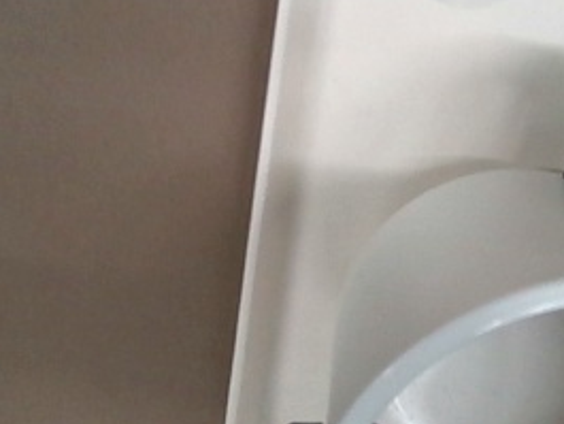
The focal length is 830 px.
[request] The spot at column 105, row 352 vs the spot at column 528, row 86, which is nearer the lens?
[reply] the spot at column 528, row 86
[request] Distance of the spot at column 152, row 41 from the lens in centimetres?
[reply] 20.8 centimeters
[request] How much distance separates the camera from the spot at column 335, row 239 in centimetres?
[reply] 21.3 centimeters
[request] i need the depth for the spot at column 511, row 352
Measure in centimetres.
[reply] 19.3 centimeters
[request] What distance is the spot at column 224, row 207 from the camera at in centimetres?
[reply] 21.9 centimeters
